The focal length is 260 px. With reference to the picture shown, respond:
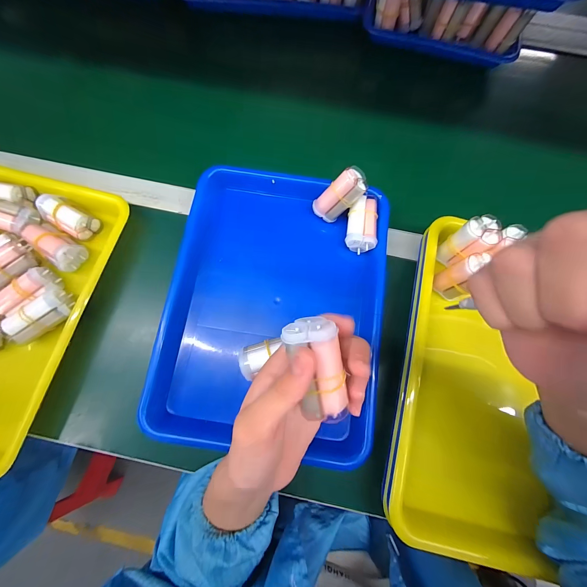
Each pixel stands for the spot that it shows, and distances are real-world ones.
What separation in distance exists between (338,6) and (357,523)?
0.786 metres

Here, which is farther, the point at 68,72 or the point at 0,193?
the point at 68,72

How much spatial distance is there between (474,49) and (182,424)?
71.4cm

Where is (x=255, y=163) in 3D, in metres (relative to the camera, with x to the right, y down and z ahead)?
(-0.105, -0.363, 0.732)

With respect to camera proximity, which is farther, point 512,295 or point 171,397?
point 171,397

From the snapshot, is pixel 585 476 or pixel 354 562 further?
pixel 354 562

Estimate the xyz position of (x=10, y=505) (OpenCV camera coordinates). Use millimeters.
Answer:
(-543, 406, 502)

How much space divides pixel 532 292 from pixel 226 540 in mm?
281

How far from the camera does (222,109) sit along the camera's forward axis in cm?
64.3

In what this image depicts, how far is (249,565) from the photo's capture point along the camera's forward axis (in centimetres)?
23.2

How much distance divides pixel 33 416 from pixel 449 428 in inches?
18.44

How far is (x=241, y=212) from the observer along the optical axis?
1.142 feet

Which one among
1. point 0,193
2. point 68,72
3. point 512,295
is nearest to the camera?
point 512,295

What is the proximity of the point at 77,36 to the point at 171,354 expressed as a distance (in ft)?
2.533

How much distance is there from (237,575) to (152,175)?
89.7 cm

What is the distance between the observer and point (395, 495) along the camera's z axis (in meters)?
0.242

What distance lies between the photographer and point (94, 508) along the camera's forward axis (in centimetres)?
93.6

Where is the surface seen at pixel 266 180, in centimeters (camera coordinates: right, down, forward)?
(-3.6, -14.9, 34.6)

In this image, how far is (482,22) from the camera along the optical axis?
411mm

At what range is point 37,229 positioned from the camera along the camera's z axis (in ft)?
1.063

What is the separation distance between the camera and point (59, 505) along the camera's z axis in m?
0.713

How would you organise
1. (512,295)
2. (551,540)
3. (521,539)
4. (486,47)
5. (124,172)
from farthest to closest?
(124,172) > (486,47) > (521,539) > (551,540) > (512,295)

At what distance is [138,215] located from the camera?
365 millimetres
